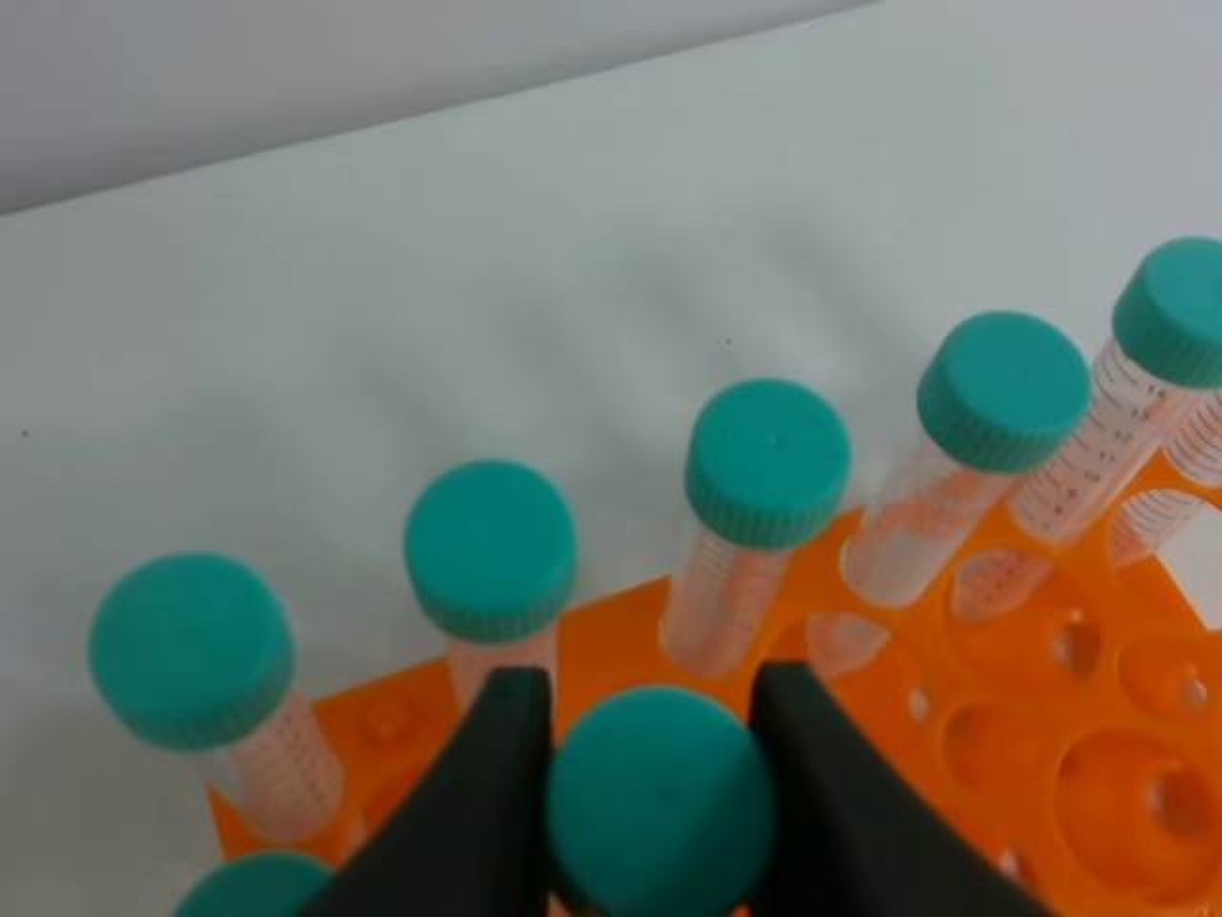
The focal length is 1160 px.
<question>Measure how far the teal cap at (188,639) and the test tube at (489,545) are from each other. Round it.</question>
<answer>3 cm</answer>
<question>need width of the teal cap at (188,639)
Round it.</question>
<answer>2 cm</answer>
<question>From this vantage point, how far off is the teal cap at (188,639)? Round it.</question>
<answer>13 cm</answer>
